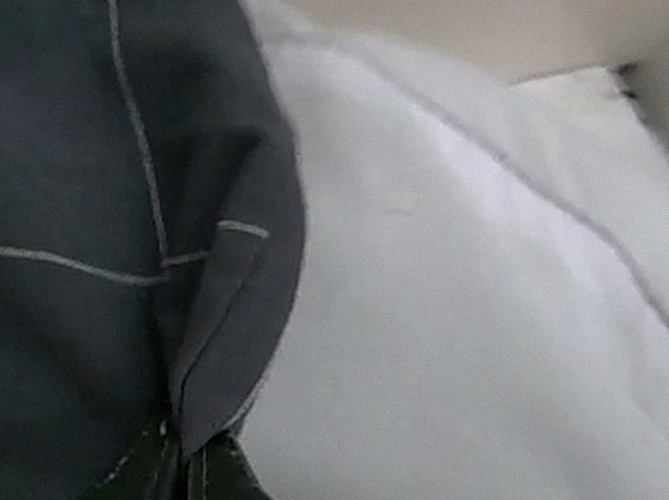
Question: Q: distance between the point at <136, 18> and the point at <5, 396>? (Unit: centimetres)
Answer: 8.3

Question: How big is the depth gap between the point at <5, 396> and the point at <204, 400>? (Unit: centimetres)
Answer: 2.4

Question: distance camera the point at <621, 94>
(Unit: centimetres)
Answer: 81.0

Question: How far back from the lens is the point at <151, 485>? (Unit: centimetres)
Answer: 10.4

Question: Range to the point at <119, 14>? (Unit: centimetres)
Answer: 18.1

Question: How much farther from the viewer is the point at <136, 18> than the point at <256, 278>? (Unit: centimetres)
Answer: 3.7

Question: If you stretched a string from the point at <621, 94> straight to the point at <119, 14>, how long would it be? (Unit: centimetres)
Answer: 69.9

